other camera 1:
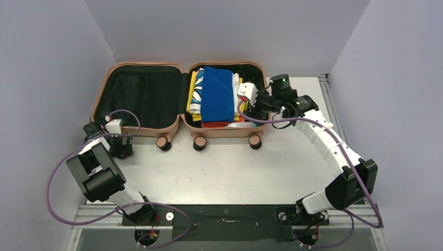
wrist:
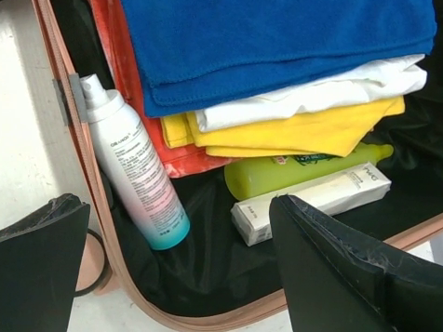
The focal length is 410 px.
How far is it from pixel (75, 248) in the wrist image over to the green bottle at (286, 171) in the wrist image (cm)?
28.8cm

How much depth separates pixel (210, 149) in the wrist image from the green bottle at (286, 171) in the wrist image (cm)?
7.3cm

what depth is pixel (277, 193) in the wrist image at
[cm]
39.0cm

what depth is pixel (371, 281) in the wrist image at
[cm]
7.5cm

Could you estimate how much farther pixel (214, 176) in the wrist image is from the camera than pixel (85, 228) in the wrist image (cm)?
25.8cm

